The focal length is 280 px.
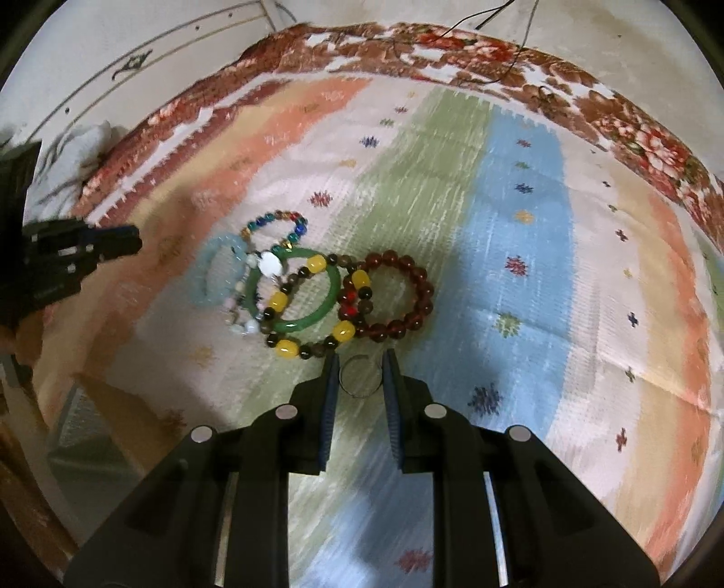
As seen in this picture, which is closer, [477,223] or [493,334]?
[493,334]

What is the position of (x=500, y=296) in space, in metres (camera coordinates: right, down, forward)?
(0.108, 0.003, 0.197)

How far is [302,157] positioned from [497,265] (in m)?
0.24

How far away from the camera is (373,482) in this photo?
0.460 ft

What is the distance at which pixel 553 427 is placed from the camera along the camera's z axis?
5.67 inches

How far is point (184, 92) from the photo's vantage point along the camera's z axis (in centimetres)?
50.8

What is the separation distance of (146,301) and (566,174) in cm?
51.4

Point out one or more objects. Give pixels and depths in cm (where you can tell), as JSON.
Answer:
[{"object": "dark red bead bracelet", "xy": [391, 296]}, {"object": "colourful striped cloth", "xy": [520, 253], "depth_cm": 21.6}, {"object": "green bangle", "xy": [297, 289]}, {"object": "thin silver ring", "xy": [359, 379]}, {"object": "yellow-and-dark bead bracelet", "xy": [343, 331]}]

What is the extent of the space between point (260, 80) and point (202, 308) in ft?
1.94

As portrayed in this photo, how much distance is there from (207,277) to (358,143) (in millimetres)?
229

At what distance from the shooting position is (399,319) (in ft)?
0.64

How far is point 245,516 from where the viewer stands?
0.04m

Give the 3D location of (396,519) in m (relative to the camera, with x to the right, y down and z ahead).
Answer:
(0.021, 0.138, 0.126)

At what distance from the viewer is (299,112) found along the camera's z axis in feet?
1.18

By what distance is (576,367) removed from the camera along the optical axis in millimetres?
162

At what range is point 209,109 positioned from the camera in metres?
0.42

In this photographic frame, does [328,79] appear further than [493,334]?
Yes

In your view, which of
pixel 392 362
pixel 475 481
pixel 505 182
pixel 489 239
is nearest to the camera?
pixel 475 481
